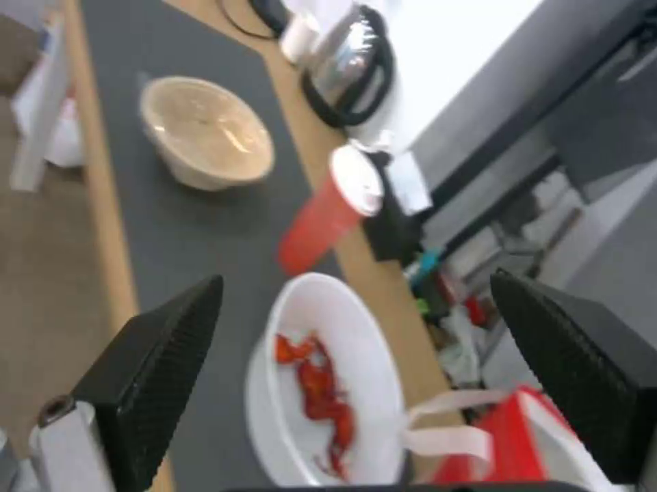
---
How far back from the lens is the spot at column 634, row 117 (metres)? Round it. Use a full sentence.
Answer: From the look of it, the spot at column 634, row 117 is 0.71 meters from the camera.
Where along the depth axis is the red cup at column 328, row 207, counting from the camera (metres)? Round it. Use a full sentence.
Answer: The estimated depth of the red cup at column 328, row 207 from the camera is 0.49 meters.
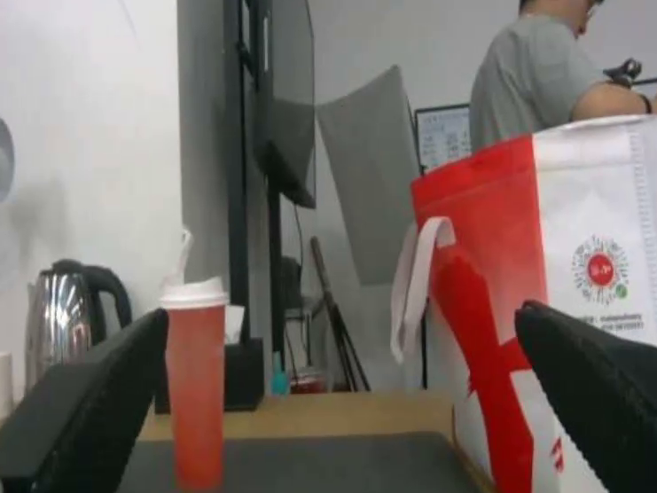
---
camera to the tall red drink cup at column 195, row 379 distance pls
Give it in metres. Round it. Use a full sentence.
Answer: Relative to the camera, the tall red drink cup at column 195, row 379 sits at a depth of 0.51 meters.
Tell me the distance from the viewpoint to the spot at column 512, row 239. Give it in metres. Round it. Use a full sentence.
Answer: The camera sees the spot at column 512, row 239 at a depth of 0.41 meters.
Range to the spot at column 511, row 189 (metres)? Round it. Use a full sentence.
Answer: From where the picture was taken, the spot at column 511, row 189 is about 0.41 meters away.
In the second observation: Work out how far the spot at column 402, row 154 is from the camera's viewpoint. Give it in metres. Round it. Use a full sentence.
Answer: The spot at column 402, row 154 appears at a camera distance of 1.77 meters.
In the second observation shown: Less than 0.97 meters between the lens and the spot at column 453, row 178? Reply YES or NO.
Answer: YES
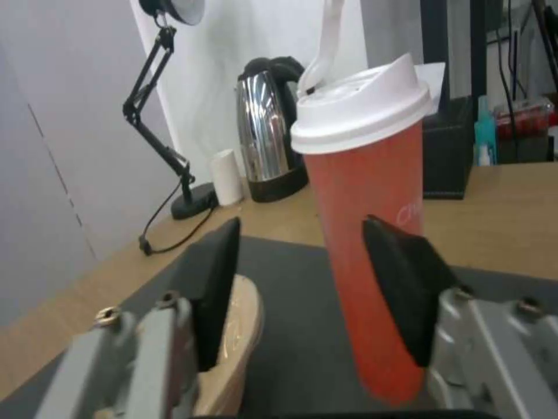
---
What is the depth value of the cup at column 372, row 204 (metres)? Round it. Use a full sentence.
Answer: From the look of it, the cup at column 372, row 204 is 0.17 meters from the camera.
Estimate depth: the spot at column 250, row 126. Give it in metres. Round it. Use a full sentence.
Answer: The distance between the lens and the spot at column 250, row 126 is 0.64 meters.
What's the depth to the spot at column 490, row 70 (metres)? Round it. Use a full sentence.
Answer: Seen from the camera, the spot at column 490, row 70 lies at a depth of 1.21 meters.
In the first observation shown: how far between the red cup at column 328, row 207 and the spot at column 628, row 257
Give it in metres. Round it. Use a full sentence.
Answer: The straight-line distance between the red cup at column 328, row 207 and the spot at column 628, row 257 is 1.55 meters.
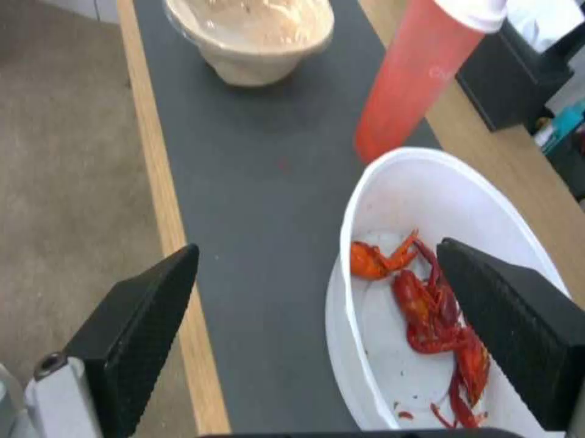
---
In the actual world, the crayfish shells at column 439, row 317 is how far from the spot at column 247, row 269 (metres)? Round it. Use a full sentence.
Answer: The distance separating the crayfish shells at column 439, row 317 and the spot at column 247, row 269 is roughly 0.20 meters.
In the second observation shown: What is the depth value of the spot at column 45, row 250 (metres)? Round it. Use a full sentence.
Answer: The camera's distance to the spot at column 45, row 250 comes out to 0.97 meters.
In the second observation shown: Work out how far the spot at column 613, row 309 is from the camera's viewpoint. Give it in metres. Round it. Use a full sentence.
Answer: The camera's distance to the spot at column 613, row 309 comes out to 0.38 meters.
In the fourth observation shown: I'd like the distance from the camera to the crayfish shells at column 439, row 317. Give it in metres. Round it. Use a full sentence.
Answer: From where the picture was taken, the crayfish shells at column 439, row 317 are about 0.31 meters away.
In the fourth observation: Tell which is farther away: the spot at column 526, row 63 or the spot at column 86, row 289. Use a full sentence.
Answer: From the camera's viewpoint, the farther of the spot at column 526, row 63 and the spot at column 86, row 289 is the spot at column 86, row 289.
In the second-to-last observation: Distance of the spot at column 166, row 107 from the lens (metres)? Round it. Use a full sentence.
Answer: The spot at column 166, row 107 sits 1.12 meters from the camera.
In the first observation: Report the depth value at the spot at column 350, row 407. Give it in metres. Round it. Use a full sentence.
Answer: From the lens, the spot at column 350, row 407 is about 0.52 meters away.
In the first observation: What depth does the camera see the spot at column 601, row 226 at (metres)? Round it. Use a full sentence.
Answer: From the look of it, the spot at column 601, row 226 is 2.26 meters from the camera.
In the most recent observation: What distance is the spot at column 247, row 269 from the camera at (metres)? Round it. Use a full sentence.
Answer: The spot at column 247, row 269 has a depth from the camera of 0.29 meters.
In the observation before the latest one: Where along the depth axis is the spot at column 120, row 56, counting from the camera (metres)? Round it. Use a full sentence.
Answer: The range from the camera to the spot at column 120, row 56 is 1.04 meters.
